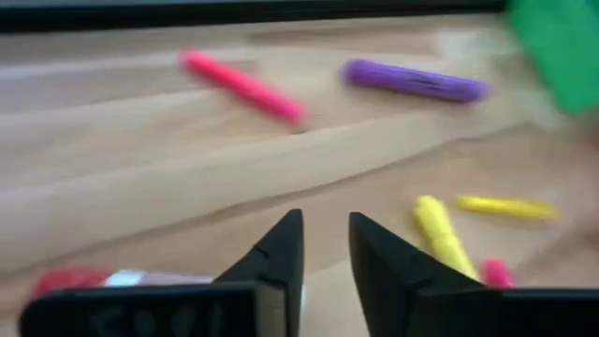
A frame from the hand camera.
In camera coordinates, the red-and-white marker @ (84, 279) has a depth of 14.2 centimeters.
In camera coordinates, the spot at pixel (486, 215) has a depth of 22.3 centimeters.
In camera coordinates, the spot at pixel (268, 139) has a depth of 19.7 centimeters.
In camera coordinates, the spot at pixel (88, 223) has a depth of 15.4 centimeters.
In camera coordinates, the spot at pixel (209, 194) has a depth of 17.5 centimeters.
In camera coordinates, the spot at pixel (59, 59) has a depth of 17.9 centimeters.
